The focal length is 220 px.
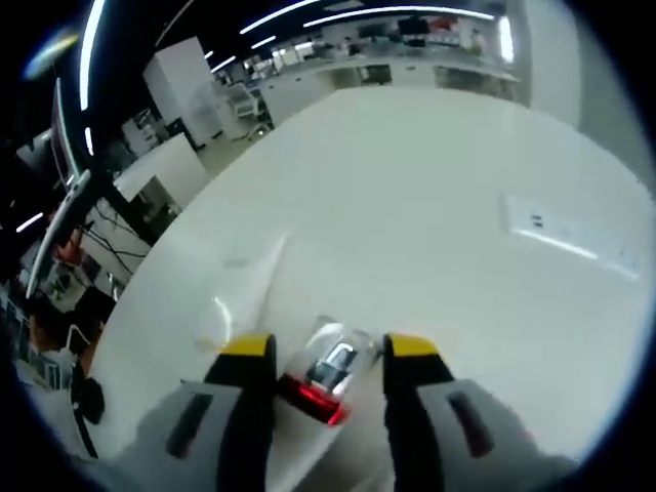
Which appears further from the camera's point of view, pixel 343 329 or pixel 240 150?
pixel 240 150

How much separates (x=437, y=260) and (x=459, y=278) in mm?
22

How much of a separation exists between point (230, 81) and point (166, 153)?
11.582 feet

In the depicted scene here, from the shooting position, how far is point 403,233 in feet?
0.560

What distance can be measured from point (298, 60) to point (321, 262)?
4.547 m

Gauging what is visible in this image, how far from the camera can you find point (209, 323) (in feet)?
0.521

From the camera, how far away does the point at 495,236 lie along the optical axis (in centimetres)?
14.3

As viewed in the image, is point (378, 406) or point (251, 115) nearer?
point (378, 406)

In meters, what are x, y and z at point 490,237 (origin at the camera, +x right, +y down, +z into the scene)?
(0.138, -0.005, 0.144)

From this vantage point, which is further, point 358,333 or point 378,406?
point 358,333

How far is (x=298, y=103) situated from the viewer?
206.8cm

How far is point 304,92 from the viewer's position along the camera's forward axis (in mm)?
1945

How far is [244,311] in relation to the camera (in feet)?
0.524

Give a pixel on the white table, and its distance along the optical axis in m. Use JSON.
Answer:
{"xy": [431, 205], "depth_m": 0.182}

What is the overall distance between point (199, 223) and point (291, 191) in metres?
0.141

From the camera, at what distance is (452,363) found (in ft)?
0.326

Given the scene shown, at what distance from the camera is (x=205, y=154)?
120.26 inches

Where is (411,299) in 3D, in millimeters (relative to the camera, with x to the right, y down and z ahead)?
(57, 38, 134)

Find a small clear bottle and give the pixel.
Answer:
(330, 371)
